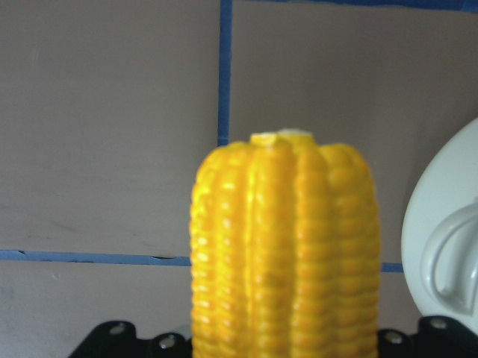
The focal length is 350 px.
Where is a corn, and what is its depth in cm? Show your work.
Location: (284, 229)
Edge pixels: (191, 244), (379, 244)
Size in pixels = 379 - 191 = 188 px
Physical size ≈ 5.4 cm
Depth = focal length × physical size / size in pixels = 350 × 5.4 / 188 = 10.1 cm
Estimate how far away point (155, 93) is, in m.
0.295
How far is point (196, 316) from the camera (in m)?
0.105
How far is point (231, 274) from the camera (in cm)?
9.7
